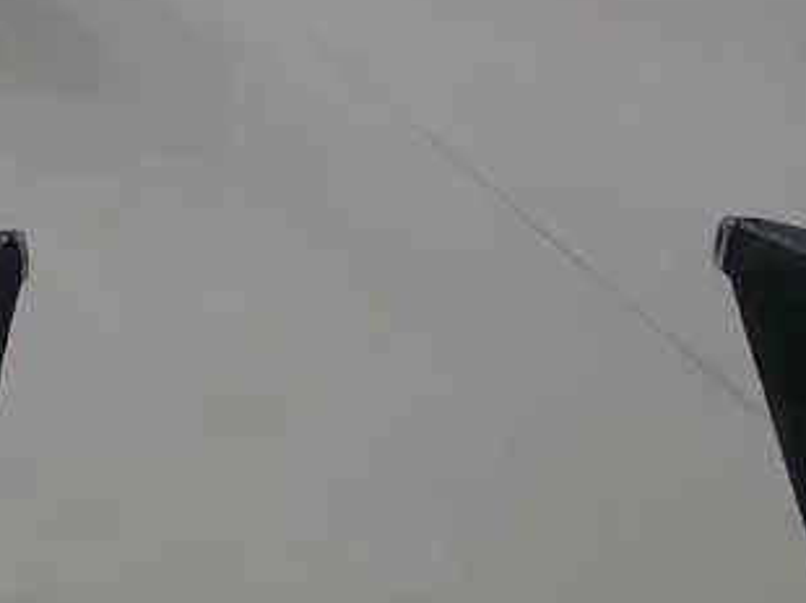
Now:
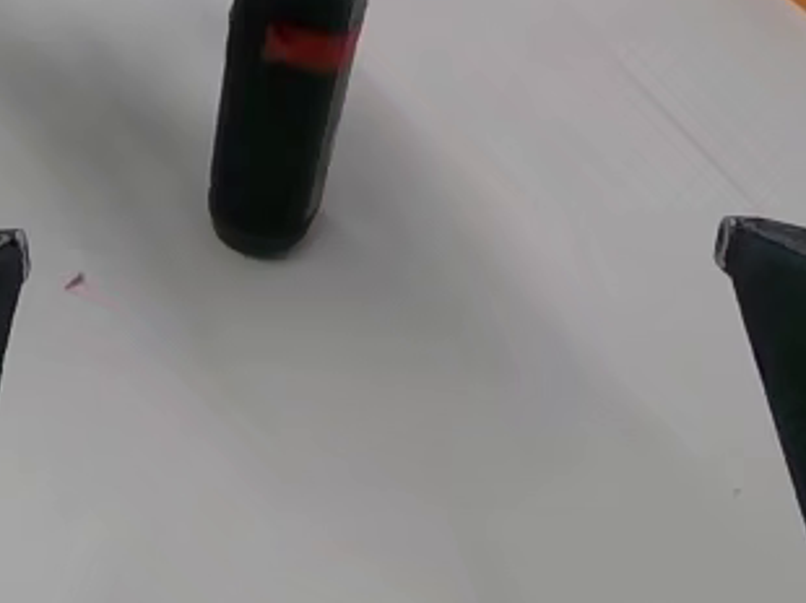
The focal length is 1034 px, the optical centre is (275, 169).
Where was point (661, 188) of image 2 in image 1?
[266, 70]
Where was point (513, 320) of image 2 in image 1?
[125, 206]
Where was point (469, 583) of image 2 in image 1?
[95, 460]
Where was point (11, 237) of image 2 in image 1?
on the gripper
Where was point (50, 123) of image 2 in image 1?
out of view
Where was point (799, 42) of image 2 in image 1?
out of view
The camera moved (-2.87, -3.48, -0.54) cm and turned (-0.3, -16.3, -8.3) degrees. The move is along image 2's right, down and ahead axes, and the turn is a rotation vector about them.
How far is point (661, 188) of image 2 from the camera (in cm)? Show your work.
Match in image 1: (266, 70)
Lens distortion: small
Without the rotation = (266, 70) rotated by (0.3, 16.3, 8.3) degrees = (582, 82)
Parallax in y = 82 − 188 = -106 px
Pixels from centre = 82 − 169 = -87 px
Depth = (focal length × move down − pixels from centre × move ahead) ÷ parallax = (1034 × (-3.48) − (-87) × (-0.54)) ÷ (-106) = (-3598.32 − 46.98) ÷ (-106) = -3645.3 ÷ (-106) = 34.4 cm
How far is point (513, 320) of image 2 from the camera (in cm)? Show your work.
Match in image 1: (125, 206)
Lens distortion: small
Without the rotation = (125, 206) rotated by (0.3, 16.3, 8.3) degrees = (417, 200)
Parallax in y = 200 − 320 = -120 px
Pixels from centre = 200 − 169 = 31 px
Depth = (focal length × move down − pixels from centre × move ahead) ÷ parallax = (1034 × (-3.48) − 31 × (-0.54)) ÷ (-120) = (-3598.32 − (-16.74)) ÷ (-120) = -3581.58 ÷ (-120) = 29.8 cm
